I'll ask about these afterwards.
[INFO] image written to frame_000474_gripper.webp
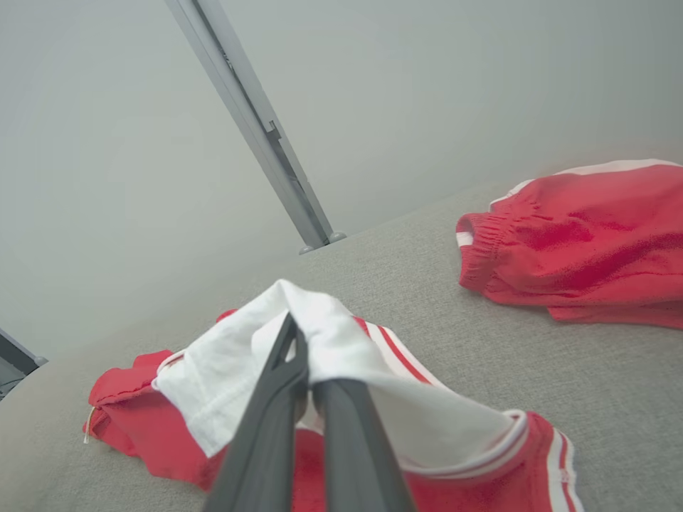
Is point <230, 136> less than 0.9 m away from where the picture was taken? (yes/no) Yes.
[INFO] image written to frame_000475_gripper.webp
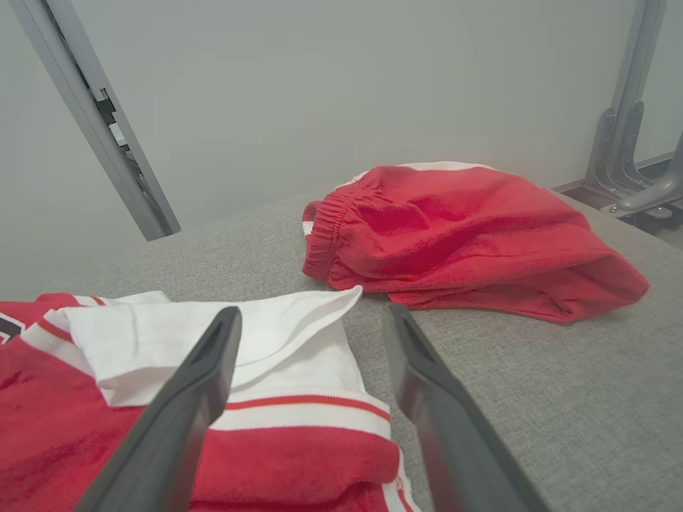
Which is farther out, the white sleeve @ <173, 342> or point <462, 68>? Point <462, 68>.
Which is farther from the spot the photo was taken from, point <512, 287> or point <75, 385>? Point <512, 287>.
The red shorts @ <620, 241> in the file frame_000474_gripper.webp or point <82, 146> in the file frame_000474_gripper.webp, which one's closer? The red shorts @ <620, 241> in the file frame_000474_gripper.webp.
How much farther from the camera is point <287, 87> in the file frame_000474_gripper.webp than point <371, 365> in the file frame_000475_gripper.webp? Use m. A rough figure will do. 0.44 m.
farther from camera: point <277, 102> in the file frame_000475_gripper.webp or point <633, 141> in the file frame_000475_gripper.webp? Point <633, 141> in the file frame_000475_gripper.webp.
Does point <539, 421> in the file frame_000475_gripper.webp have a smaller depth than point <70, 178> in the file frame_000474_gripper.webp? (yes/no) Yes.
